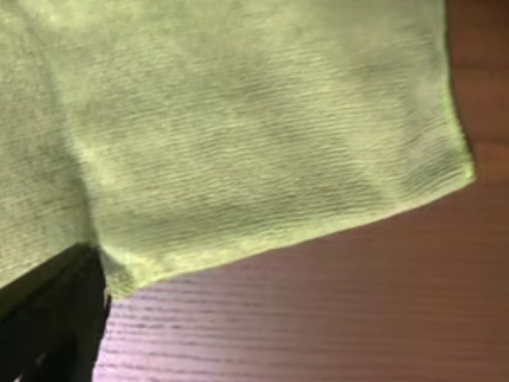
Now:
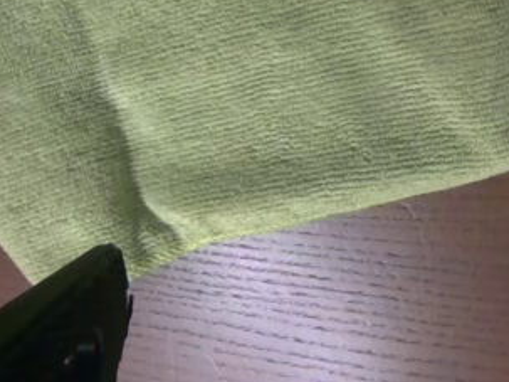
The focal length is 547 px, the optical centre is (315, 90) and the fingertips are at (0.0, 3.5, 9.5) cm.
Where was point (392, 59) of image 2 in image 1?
[323, 128]
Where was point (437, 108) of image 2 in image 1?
[356, 164]
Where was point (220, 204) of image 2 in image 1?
[179, 244]
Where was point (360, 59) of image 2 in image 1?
[299, 127]
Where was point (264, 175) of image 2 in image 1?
[217, 219]
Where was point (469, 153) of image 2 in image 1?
[380, 198]
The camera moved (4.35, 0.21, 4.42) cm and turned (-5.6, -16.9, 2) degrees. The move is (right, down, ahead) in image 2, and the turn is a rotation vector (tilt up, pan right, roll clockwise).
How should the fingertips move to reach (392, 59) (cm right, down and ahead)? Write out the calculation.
Same point in image 1: (323, 128)
Lens distortion: small
Corrected for the turn = (323, 128) rotated by (5.6, 16.9, -2) degrees = (490, 71)
Parallax in x = 490 − 392 = 98 px
Pixels from centre = 490 − 315 = 175 px
Depth = (focal length × move right − pixels from centre × move ahead) / parallax = (547 × 4.35 − 175 × 4.42) / 98 = (2379.45 − 773.5) / 98 = 1605.95 / 98 = 16.4 cm
Right of the camera = (x − centre x) × depth / focal length = (392 − 315) × 16.4 / 547 = 2.3 cm
Down from the camera = (y − centre y) × depth / focal length = (59 − 90) × 16.4 / 547 = -0.9 cm
Offset = (right, down, depth) − fingertips = (2.3, -0.9, 16.4) − (0.0, 3.5, 9.5) = (2.3, -4.4, 6.9) cm
Between the fingers? no
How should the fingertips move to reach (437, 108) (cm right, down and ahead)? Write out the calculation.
Same point in image 1: (356, 164)
Lens distortion: small
Corrected for the turn = (356, 164) rotated by (5.6, 16.9, -2) degrees = (528, 108)
Parallax in x = 528 − 437 = 91 px
Pixels from centre = 528 − 315 = 213 px
Depth = (focal length × move right − pixels from centre × move ahead) / parallax = (547 × 4.35 − 213 × 4.42) / 91 = (2379.45 − 941.46) / 91 = 1437.99 / 91 = 15.8 cm
Right of the camera = (x − centre x) × depth / focal length = (437 − 315) × 15.8 / 547 = 3.5 cm
Down from the camera = (y − centre y) × depth / focal length = (108 − 90) × 15.8 / 547 = 0.5 cm
Offset = (right, down, depth) − fingertips = (3.5, 0.5, 15.8) − (0.0, 3.5, 9.5) = (3.5, -3.0, 6.3) cm
Between the fingers? no
